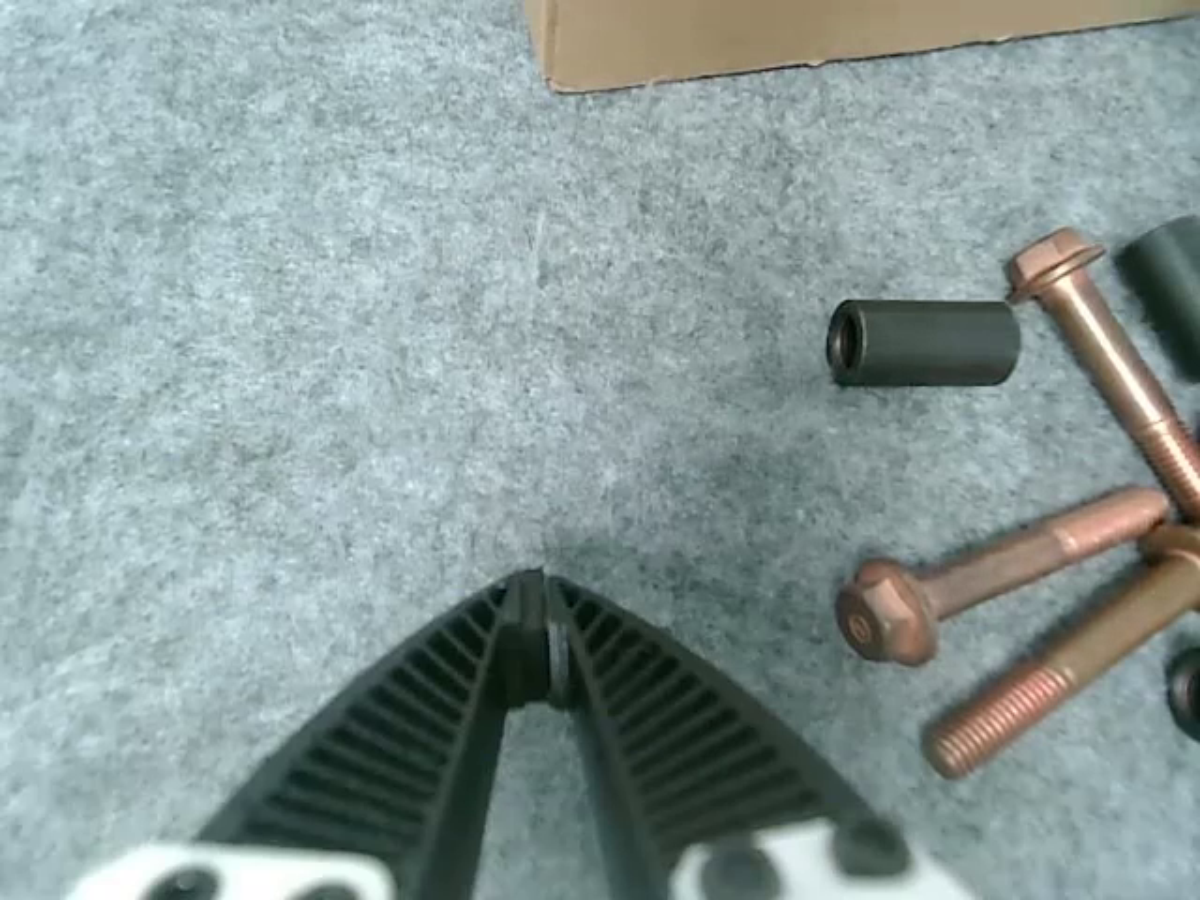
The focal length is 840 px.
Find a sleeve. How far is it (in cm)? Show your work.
Position in the image: (923, 344)
Edges: (923, 300), (923, 385)
Size in the image = 385 - 300 = 85 px
Physical size ≈ 1.7 cm
Depth = focal length × physical size / size in the image = 840 × 1.7 / 85 = 16.8 cm
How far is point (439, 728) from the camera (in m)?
0.096
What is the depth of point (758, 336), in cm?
18.4
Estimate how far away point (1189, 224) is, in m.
0.187
